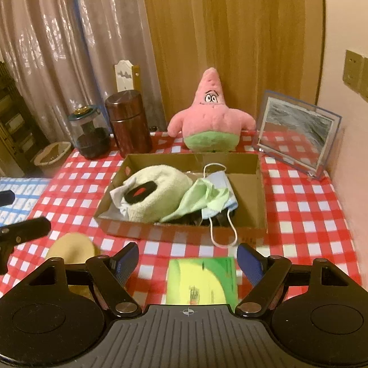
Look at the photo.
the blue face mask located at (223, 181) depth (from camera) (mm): 449
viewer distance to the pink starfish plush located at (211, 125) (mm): 518
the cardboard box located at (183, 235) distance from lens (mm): 377
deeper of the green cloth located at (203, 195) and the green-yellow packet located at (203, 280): green cloth
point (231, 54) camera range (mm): 512
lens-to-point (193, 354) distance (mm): 40
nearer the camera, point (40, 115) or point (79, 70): point (79, 70)
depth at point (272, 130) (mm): 524
